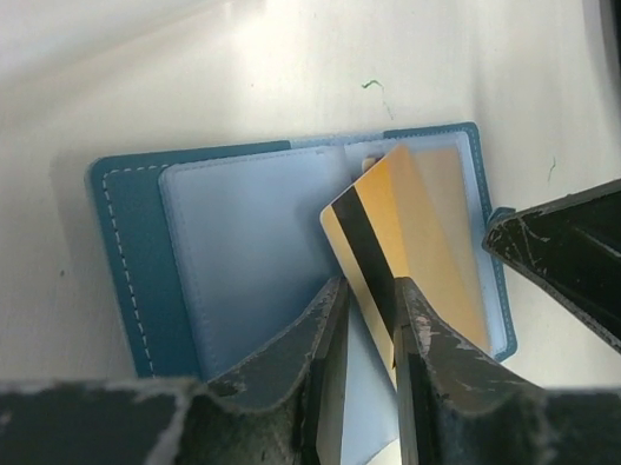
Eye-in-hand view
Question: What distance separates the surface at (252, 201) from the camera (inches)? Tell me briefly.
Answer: It's 5.8 inches away.

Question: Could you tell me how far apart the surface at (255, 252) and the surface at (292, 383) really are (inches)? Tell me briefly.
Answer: Around 2.8 inches, point to point.

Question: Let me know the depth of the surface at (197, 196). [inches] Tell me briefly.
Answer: I'd estimate 5.4 inches.

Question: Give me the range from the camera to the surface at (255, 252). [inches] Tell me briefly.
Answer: 5.7 inches.

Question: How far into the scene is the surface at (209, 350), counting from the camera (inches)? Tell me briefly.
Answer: The depth is 5.3 inches.

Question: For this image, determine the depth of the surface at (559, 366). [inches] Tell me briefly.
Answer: The camera is 9.8 inches from the surface at (559, 366).

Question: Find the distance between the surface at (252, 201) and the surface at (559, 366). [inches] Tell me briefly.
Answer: Roughly 7.6 inches.

